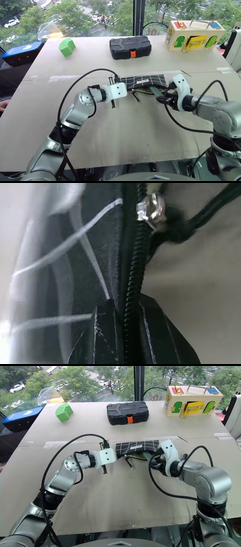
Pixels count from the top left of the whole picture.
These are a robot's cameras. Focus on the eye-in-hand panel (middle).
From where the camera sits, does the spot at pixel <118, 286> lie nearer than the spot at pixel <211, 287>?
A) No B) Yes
B)

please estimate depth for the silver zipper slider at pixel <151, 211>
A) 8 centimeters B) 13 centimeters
A)

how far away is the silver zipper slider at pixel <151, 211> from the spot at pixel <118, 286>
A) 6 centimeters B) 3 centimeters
B)

